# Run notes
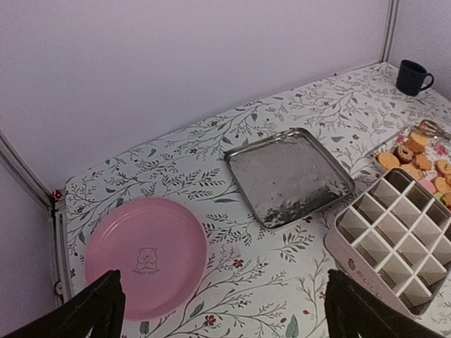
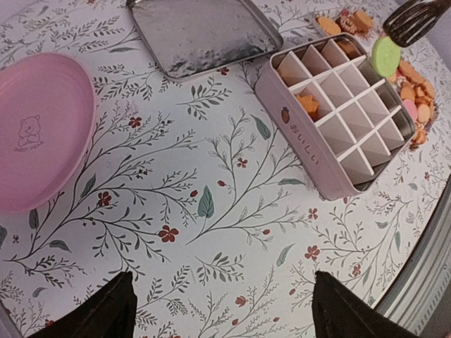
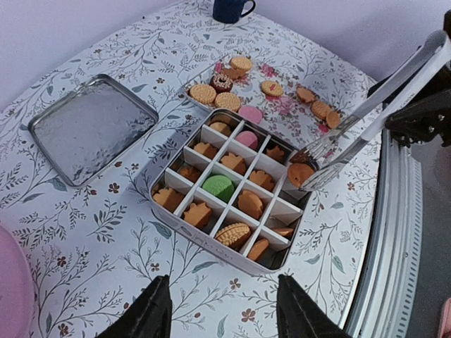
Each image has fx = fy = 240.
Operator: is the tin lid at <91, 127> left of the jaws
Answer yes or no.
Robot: Yes
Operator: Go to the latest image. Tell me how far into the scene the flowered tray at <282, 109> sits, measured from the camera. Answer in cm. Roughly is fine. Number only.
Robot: 45
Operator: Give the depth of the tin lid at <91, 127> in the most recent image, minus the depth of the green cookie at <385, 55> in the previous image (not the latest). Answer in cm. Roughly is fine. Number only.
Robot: 17
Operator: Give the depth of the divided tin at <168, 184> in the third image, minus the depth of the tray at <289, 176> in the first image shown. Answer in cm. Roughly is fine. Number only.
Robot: -11
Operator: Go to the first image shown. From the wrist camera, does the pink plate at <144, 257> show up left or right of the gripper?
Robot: left
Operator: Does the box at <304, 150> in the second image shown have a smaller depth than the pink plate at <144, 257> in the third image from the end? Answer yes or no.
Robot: Yes
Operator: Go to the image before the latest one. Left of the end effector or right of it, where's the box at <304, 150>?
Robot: right
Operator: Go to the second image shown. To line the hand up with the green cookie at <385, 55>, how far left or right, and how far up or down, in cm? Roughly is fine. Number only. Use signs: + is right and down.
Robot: (16, -11)
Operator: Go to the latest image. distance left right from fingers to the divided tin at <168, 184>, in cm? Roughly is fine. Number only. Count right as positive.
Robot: -7
